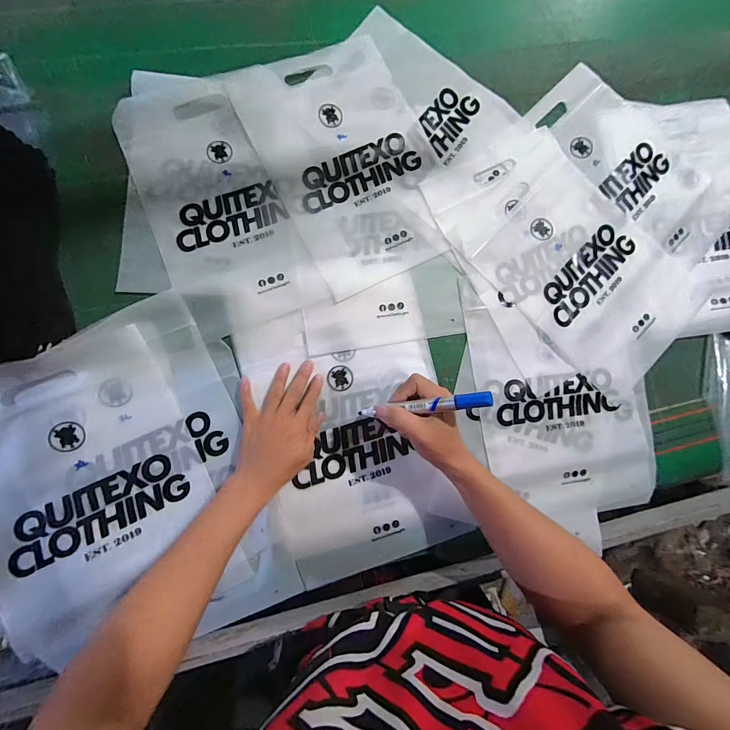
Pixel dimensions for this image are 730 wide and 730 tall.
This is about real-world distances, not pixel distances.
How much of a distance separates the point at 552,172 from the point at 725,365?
0.408 meters

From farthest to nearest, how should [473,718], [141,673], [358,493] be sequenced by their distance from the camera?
[358,493] → [141,673] → [473,718]

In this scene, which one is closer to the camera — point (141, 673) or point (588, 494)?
point (141, 673)

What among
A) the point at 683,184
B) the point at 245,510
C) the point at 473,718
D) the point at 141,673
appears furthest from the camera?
the point at 683,184

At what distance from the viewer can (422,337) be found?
1.698 feet

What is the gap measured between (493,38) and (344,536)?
0.832 m

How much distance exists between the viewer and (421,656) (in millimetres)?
303

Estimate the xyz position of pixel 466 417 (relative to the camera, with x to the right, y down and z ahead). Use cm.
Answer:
(14.9, 7.6, 51.3)

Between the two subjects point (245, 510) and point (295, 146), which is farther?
point (295, 146)

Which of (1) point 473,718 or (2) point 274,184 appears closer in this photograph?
(1) point 473,718

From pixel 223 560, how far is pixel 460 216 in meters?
0.553

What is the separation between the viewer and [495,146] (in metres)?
0.562

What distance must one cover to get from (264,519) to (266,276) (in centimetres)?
33.1

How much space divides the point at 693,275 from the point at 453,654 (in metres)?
0.646

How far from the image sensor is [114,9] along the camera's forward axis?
53.2 cm

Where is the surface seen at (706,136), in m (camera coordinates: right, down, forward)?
(0.575, -0.383, 0.592)

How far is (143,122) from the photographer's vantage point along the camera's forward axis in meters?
0.512

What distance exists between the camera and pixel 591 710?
0.216 metres

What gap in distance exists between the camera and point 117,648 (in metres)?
0.286

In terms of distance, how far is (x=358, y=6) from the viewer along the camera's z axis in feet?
1.901

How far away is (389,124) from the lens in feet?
1.792

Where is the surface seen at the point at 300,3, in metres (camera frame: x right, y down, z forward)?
(-0.105, -0.594, 0.578)

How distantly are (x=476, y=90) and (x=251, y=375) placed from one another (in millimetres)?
578
